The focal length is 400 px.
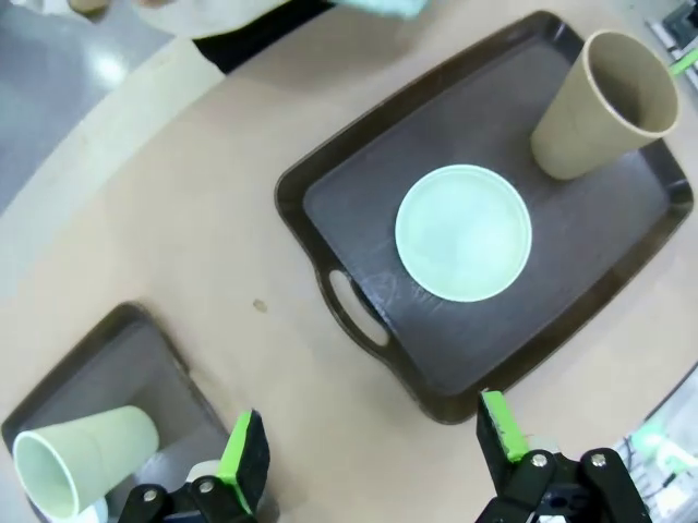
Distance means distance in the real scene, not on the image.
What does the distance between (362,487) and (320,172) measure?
0.33 metres

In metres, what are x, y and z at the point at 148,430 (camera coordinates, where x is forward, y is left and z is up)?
(0.356, 0.203, -0.168)

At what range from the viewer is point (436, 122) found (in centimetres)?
37.8

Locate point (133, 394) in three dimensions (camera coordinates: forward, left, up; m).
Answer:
(0.363, 0.221, -0.132)

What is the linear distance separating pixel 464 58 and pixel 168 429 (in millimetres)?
510

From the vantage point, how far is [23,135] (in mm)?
1222

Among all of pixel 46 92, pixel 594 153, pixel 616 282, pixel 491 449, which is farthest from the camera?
pixel 46 92

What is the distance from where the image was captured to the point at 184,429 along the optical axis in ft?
1.20

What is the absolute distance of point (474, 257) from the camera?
371mm

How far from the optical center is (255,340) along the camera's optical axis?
0.37m

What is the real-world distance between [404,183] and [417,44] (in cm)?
16.7

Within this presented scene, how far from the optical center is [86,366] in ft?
1.19

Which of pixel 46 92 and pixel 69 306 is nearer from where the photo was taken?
pixel 69 306

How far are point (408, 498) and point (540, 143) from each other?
39.4 cm

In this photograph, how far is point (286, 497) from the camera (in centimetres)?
36.9

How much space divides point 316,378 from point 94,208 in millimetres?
300

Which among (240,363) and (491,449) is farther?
(240,363)

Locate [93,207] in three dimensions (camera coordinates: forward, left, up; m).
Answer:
(0.371, 0.273, 0.068)

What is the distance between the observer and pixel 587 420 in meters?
0.38

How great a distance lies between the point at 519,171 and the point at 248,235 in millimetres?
286

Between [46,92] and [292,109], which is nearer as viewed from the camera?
[292,109]

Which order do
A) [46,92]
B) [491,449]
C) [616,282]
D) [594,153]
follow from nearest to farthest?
[491,449]
[594,153]
[616,282]
[46,92]

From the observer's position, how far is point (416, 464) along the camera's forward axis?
1.229 feet
